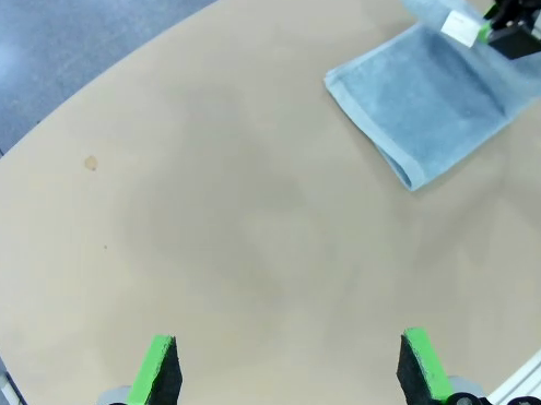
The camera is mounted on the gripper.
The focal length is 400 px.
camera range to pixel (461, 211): 42 cm
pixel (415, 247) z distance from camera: 41 cm
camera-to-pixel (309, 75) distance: 45 cm
